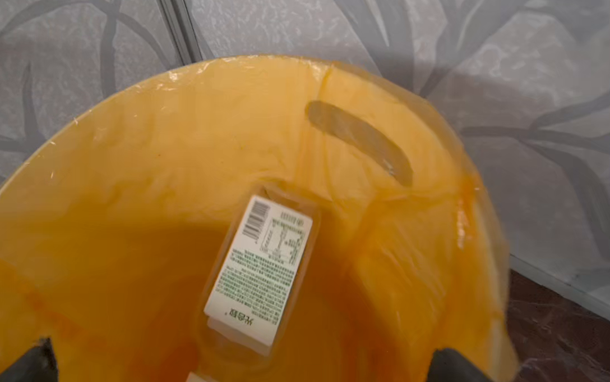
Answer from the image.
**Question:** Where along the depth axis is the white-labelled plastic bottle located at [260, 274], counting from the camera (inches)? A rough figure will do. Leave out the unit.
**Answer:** 11

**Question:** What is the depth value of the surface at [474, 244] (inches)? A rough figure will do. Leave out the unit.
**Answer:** 7

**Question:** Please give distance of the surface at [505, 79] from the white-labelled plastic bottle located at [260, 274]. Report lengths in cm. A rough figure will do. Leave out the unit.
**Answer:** 27

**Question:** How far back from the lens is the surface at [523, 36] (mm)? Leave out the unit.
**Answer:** 331

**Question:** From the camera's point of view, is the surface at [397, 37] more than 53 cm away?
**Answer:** no

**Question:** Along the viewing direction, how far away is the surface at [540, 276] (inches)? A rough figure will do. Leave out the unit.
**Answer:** 19

